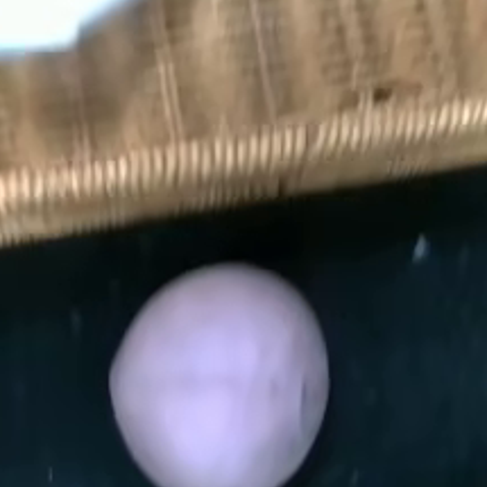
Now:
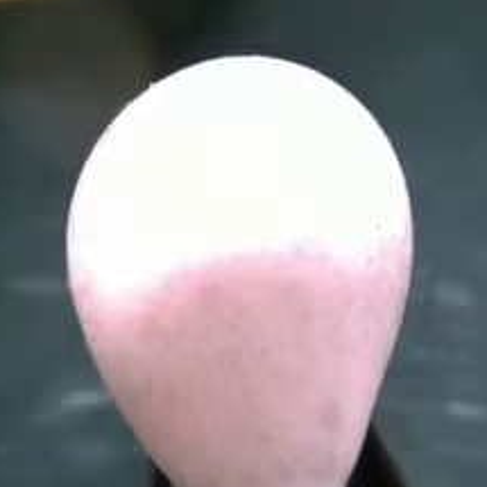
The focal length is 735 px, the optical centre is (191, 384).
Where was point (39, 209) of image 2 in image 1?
out of view
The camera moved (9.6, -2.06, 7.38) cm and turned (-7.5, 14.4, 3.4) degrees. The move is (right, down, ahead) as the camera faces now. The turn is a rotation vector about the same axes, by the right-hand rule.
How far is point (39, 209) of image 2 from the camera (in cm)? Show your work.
Match in image 1: out of view, so can't triangulate
Depth by eye ≈ 19.6 cm
